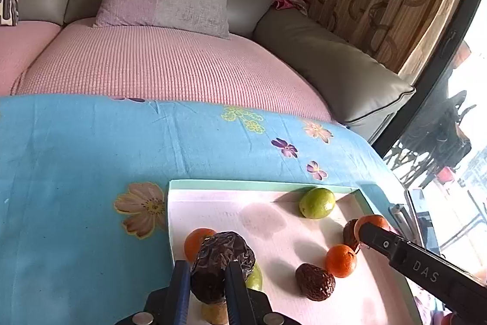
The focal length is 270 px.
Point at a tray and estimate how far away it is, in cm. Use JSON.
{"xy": [371, 302], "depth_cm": 26.6}
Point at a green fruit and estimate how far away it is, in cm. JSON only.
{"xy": [318, 202], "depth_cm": 30.3}
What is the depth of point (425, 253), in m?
0.113
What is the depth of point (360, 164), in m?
0.468
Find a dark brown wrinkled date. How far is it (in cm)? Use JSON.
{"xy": [316, 282], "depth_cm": 23.4}
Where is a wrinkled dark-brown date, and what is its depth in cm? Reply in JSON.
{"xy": [224, 247], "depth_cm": 13.5}
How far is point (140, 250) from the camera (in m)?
0.239
